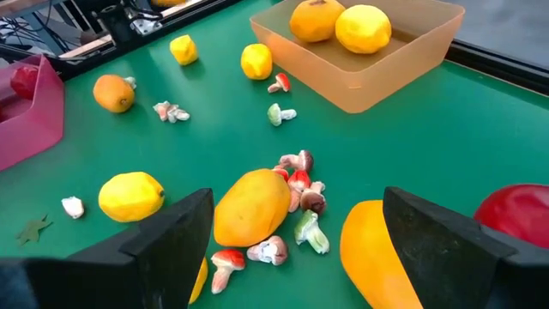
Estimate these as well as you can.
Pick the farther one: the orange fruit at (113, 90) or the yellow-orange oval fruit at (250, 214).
The orange fruit

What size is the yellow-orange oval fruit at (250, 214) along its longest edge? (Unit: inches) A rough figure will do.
Approximately 3 in

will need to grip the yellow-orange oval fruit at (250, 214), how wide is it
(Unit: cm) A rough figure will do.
Approximately 5 cm

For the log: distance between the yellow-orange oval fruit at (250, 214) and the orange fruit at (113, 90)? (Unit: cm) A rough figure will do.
Approximately 35 cm

